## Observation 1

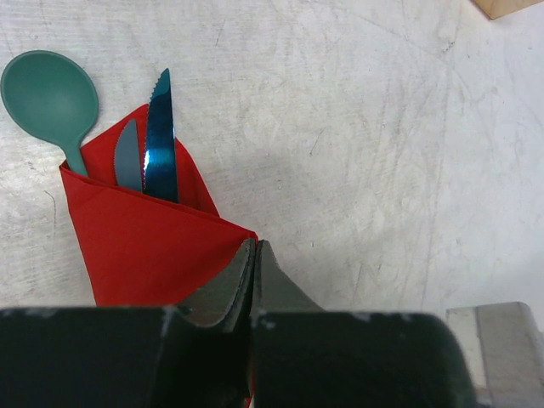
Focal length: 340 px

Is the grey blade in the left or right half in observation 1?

Left

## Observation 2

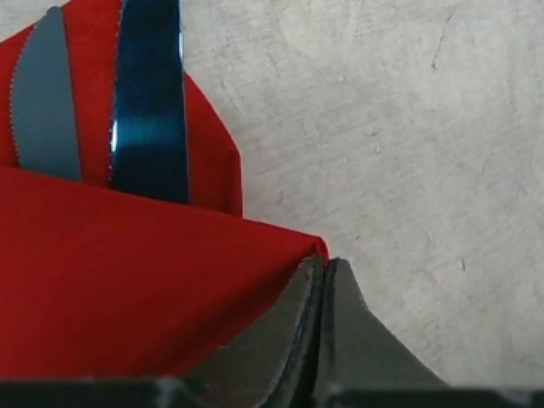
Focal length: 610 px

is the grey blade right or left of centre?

Left

